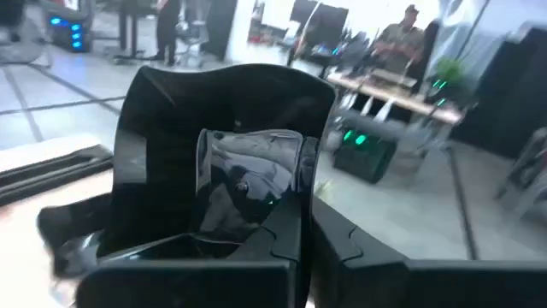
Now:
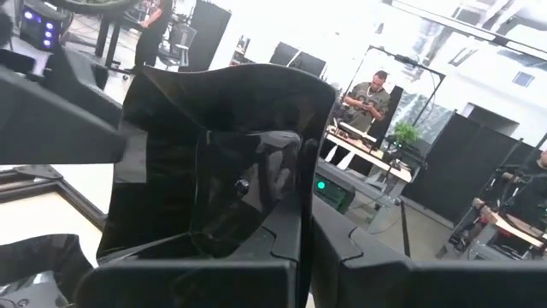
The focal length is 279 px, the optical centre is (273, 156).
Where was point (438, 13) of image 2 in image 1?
out of view
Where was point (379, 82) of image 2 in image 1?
[409, 21]
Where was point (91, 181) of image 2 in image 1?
hidden
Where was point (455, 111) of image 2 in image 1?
[505, 38]
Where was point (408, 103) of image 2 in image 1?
[447, 38]
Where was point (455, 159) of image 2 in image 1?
[510, 91]
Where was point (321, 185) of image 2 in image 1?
[360, 139]
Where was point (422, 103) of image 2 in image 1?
[464, 36]
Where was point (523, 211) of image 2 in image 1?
out of view
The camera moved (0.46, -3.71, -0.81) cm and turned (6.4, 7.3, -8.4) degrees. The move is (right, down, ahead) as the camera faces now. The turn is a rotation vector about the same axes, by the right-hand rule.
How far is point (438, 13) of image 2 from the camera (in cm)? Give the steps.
Match in image 1: out of view, so can't triangulate
Estimated depth ≈ 344.7 cm
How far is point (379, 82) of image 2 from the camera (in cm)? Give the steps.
Match in image 1: (409, 21)
Lens distortion: small
Without the rotation = (409, 21) rotated by (-6.4, -7.3, 8.4) degrees = (377, 80)
Parallax in x = 377 − 379 = -2 px, too small to triangulate
Estimated depth ≈ 352.2 cm
